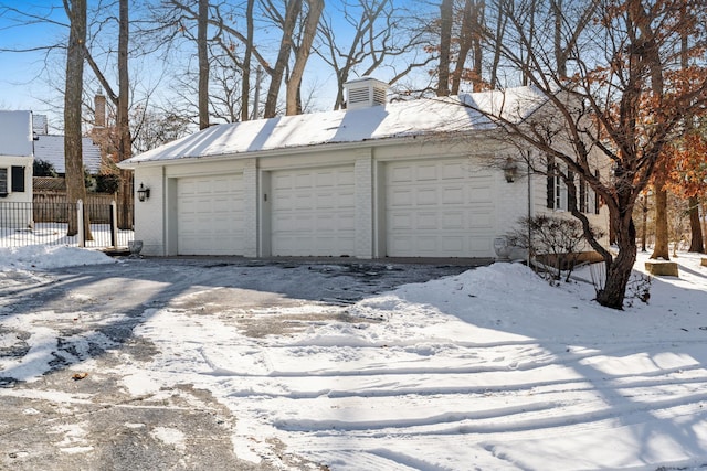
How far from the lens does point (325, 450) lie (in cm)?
315

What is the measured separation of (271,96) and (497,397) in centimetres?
1891

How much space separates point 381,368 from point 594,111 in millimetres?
4929

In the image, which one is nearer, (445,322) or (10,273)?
(445,322)

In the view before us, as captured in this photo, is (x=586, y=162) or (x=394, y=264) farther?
(x=394, y=264)

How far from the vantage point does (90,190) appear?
27.8 metres

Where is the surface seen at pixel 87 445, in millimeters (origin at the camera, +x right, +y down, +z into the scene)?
(-1355, 1071, 3090)

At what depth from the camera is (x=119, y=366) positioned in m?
4.64

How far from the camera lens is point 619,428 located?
137 inches

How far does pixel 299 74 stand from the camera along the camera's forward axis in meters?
21.0

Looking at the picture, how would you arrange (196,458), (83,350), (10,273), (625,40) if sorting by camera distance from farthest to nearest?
(10,273)
(625,40)
(83,350)
(196,458)

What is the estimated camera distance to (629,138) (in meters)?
7.37

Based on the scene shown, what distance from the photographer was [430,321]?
20.9 feet

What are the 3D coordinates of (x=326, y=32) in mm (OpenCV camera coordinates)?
(-1160, -8710, 25953)

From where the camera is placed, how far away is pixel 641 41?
7.46 m

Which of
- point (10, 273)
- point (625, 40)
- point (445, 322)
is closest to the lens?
point (445, 322)

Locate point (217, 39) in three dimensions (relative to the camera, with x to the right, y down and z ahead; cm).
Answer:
(-531, -766, 2358)

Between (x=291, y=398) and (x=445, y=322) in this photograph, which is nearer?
(x=291, y=398)

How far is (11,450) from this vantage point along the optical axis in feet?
9.78

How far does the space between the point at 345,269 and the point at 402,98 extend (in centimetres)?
402

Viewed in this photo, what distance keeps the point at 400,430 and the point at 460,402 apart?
66 centimetres

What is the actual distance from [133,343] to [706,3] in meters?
7.84

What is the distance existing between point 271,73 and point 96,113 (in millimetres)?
11970
